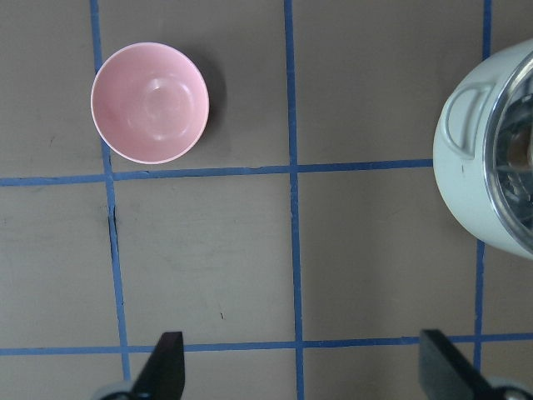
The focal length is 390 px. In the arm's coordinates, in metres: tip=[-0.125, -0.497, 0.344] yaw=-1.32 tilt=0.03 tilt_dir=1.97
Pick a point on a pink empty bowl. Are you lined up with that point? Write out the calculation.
Pink empty bowl: pixel (150, 102)
Spot straight below the gripper: (286, 216)
Offset right in the picture ≈ -0.170 m
Offset up in the picture ≈ 0.145 m
Picture right, in the arm's axes = (cos(yaw), sin(yaw)) = (cos(-1.32), sin(-1.32)) = (0.248, -0.969)
Picture up, in the arm's axes = (-sin(yaw), cos(yaw)) = (0.969, 0.248)
Move = offset right * picture right + offset up * picture up = -0.170 * (0.248, -0.969) + 0.145 * (0.969, 0.248) = (0.098, 0.201) m
Target = tip + move = (-0.125, -0.497) + (0.098, 0.201) = (-0.027, -0.296) m
Length of the move = sqrt(0.098^2 + 0.201^2) = 0.224 m
Lined up (within 0.02 m)? 0.224 >= 0.02, so no
